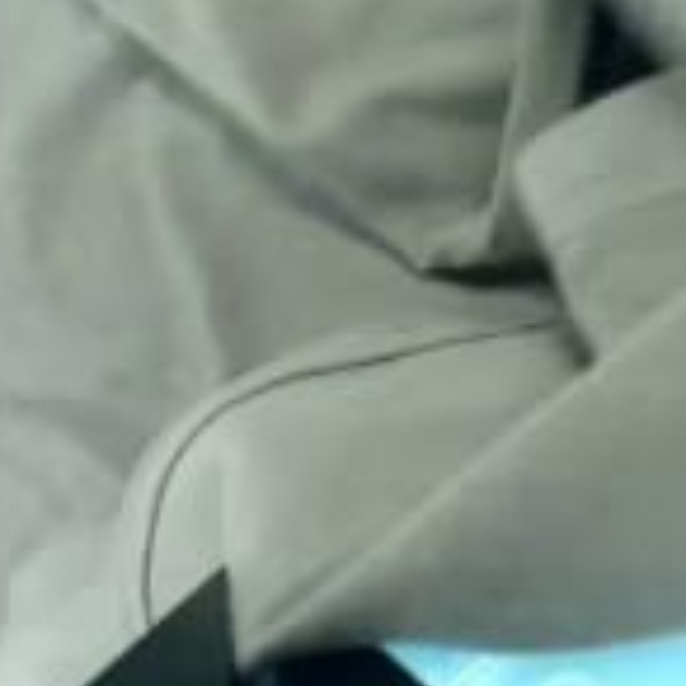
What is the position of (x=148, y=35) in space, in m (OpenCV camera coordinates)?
(-0.057, -0.090, 0.313)

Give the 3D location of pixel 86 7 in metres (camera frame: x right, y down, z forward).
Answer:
(-0.078, -0.102, 0.326)

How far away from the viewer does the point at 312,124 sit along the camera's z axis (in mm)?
287

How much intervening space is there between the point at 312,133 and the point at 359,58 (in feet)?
0.07

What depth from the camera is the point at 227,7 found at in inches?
11.67

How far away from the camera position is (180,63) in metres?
0.31

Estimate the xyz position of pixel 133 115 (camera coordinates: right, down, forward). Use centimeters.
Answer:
(-6.4, -7.0, 32.6)

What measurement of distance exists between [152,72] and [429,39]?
0.09 m

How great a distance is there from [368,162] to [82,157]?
0.358ft

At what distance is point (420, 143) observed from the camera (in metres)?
0.28

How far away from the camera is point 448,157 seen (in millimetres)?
273

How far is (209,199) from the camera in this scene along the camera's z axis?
31.6cm

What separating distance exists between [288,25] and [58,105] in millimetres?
93

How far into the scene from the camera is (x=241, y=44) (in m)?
0.29

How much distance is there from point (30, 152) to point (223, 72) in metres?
0.09

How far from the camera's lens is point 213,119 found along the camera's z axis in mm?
309

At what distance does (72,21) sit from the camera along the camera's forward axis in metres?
0.33
